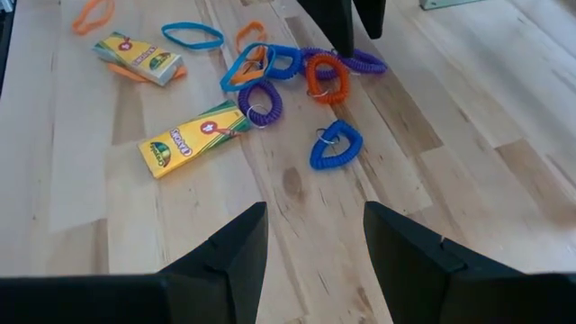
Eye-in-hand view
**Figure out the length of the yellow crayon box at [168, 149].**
The actual length of the yellow crayon box at [168, 149] is close to 10 cm.

